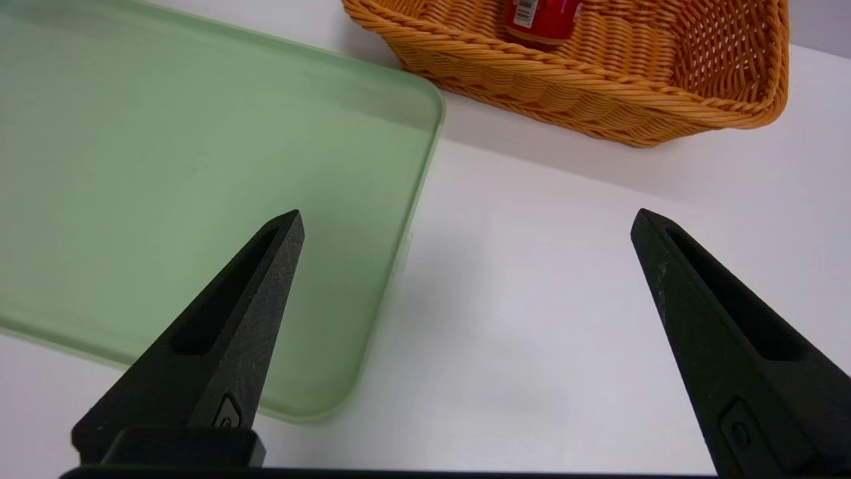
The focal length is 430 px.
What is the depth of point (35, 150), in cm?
31.6
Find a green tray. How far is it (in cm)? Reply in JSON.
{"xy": [190, 125], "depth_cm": 33.2}
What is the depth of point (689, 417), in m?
0.28
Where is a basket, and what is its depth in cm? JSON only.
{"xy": [666, 70], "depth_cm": 37.2}
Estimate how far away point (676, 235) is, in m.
0.10
